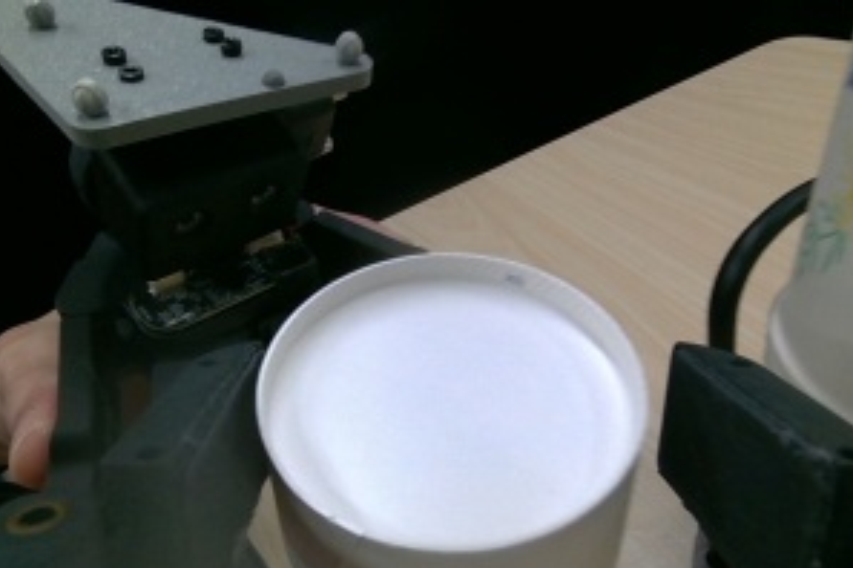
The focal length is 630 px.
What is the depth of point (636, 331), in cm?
31.4
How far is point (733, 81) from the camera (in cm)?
49.0
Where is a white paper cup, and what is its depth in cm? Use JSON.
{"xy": [455, 388], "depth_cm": 8.6}
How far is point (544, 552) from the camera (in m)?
0.071
